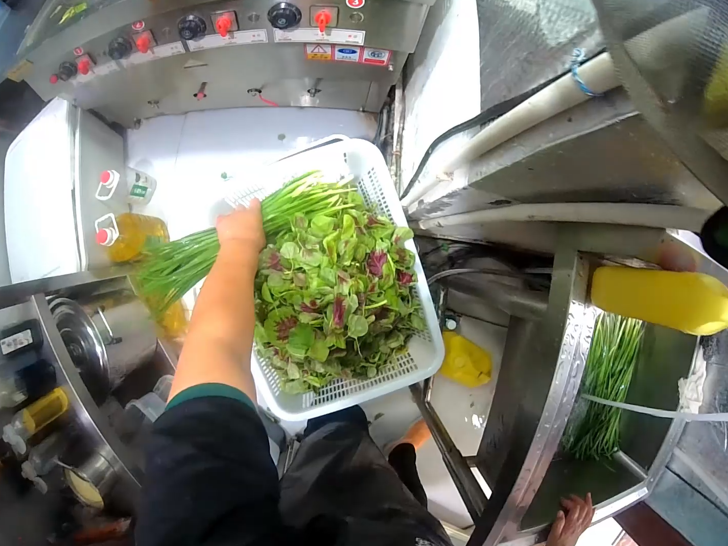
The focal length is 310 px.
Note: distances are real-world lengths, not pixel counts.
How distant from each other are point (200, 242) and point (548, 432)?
647mm

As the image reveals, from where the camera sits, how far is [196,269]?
20.26 inches

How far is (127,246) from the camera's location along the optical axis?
81.4cm

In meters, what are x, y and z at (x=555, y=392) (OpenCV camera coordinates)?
(0.245, 0.147, 0.324)

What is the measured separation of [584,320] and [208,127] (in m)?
1.24

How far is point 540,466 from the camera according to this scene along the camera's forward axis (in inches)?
13.43

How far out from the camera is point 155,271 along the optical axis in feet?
1.64

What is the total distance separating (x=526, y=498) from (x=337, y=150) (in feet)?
2.69

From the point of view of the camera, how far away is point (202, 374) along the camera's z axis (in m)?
0.24

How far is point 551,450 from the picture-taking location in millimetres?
343

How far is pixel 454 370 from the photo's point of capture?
33.65 inches

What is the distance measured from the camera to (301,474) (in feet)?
1.49

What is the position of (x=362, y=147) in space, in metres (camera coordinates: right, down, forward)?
(-0.004, -0.295, 0.693)

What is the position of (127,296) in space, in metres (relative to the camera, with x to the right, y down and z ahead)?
(-0.774, 0.059, 0.814)

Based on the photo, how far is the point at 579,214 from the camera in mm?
255
